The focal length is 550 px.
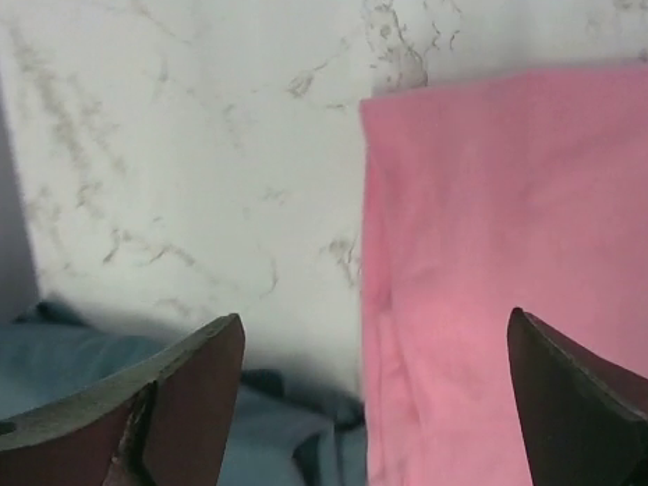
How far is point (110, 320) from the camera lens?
317 millimetres

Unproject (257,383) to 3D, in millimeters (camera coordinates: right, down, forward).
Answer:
(-32, 69, 268)

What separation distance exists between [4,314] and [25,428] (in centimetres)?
31.0

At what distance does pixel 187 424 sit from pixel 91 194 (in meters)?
0.224

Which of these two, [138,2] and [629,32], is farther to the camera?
[138,2]

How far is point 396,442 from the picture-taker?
25.4 cm

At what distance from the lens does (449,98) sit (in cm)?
21.2

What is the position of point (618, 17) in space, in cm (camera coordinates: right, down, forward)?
(10.2, -7.9, 18.2)

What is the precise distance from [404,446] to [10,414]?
0.694 ft

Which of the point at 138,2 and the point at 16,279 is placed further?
the point at 16,279

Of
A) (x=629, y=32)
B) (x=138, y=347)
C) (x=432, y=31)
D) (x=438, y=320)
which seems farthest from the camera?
(x=138, y=347)

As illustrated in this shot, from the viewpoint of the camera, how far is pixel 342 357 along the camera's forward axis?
0.259 metres

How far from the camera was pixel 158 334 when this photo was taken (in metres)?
0.305

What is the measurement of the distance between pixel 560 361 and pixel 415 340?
0.455 feet

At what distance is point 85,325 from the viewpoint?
0.326m

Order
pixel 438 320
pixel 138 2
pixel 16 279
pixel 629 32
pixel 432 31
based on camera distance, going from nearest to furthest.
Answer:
1. pixel 629 32
2. pixel 432 31
3. pixel 438 320
4. pixel 138 2
5. pixel 16 279

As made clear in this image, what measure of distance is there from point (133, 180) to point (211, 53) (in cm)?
7.9

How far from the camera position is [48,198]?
31.6cm

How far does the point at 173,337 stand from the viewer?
300 millimetres

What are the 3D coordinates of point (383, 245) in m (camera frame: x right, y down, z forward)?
(0.026, 0.001, 0.237)

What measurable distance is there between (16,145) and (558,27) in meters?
0.283

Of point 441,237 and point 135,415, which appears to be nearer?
point 135,415

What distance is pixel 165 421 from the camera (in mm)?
98
